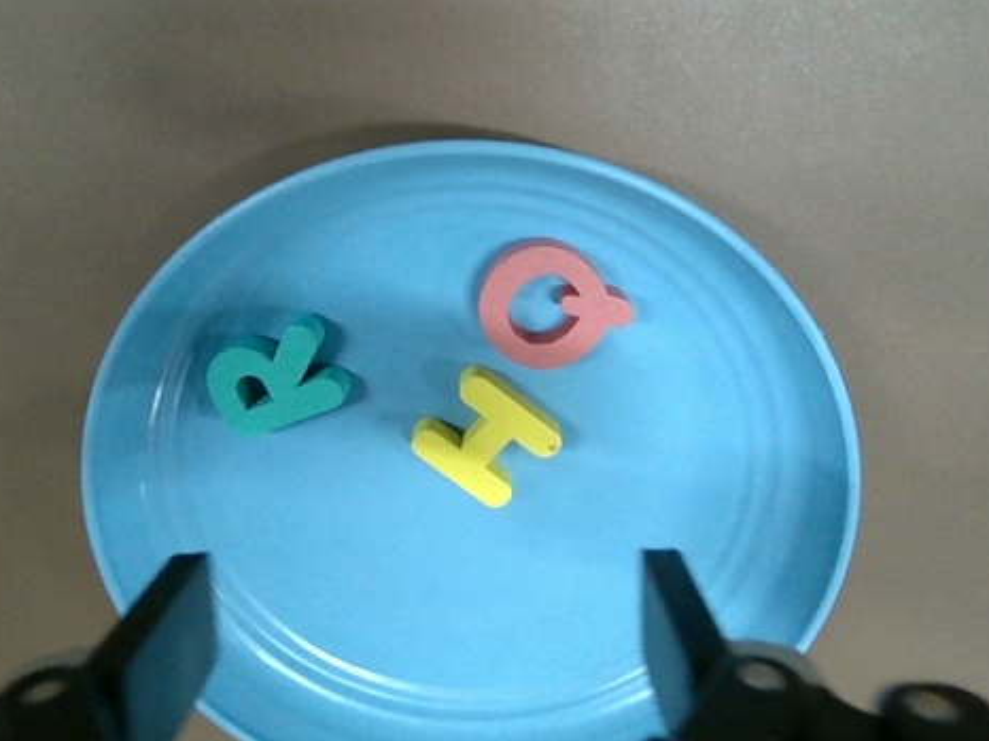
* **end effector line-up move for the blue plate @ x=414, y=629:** 0.8 centimeters left; 5.4 centimeters down
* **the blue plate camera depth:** 24.1 centimeters
